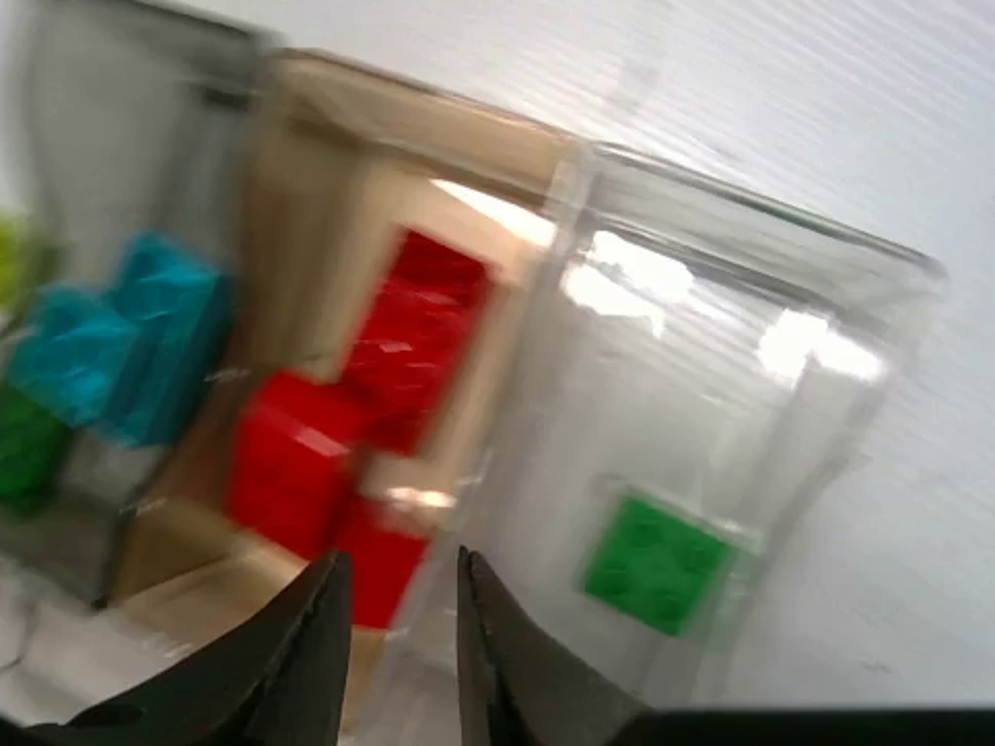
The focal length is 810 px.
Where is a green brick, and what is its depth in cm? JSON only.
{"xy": [662, 561], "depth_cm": 22.5}
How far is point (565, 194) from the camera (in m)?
0.222
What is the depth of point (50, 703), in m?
0.321
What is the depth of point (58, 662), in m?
0.317
